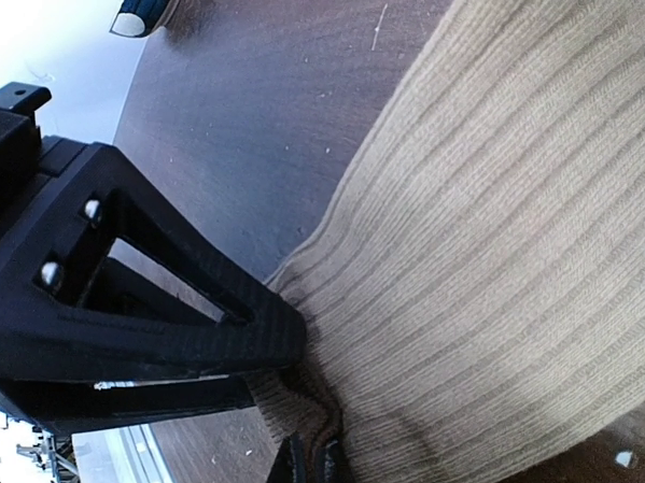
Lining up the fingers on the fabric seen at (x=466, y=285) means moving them 3.1 centimeters right and 5.3 centimeters up.
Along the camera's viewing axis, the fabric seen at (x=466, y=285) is 7.0 centimeters out.
